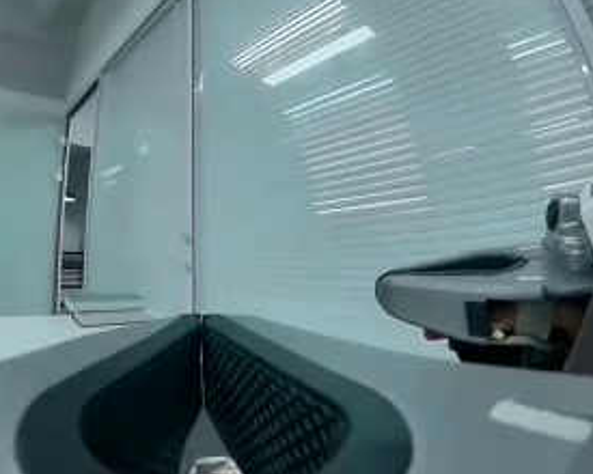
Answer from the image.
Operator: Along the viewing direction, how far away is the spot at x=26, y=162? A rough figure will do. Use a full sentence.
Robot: The distance between the lens and the spot at x=26, y=162 is 2.1m.
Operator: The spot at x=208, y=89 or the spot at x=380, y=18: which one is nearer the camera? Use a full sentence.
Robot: Out of the spot at x=208, y=89 and the spot at x=380, y=18, closest to the camera is the spot at x=380, y=18.
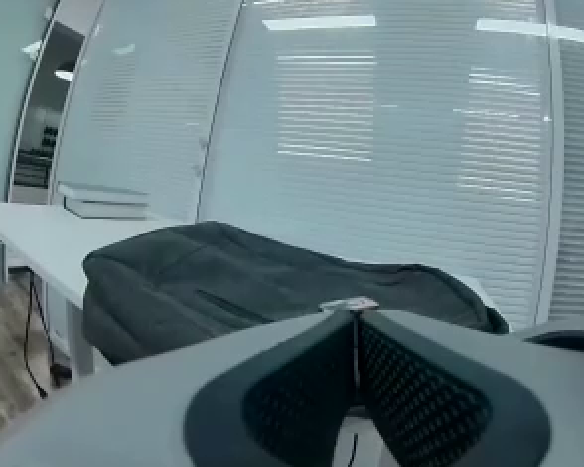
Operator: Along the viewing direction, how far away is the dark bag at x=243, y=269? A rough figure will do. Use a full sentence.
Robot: The distance between the lens and the dark bag at x=243, y=269 is 0.4m.
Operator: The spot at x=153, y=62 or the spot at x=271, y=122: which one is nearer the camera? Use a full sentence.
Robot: Out of the spot at x=153, y=62 and the spot at x=271, y=122, closest to the camera is the spot at x=271, y=122.
